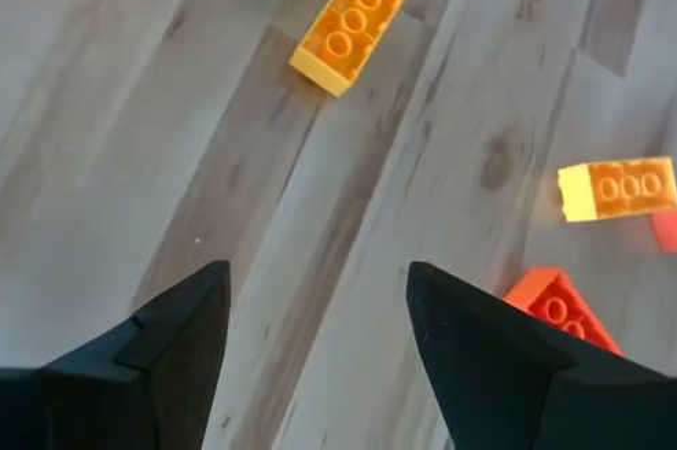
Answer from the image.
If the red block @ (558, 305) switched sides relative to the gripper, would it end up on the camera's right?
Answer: no
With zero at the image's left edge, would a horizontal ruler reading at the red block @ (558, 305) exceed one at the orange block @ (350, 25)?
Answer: yes
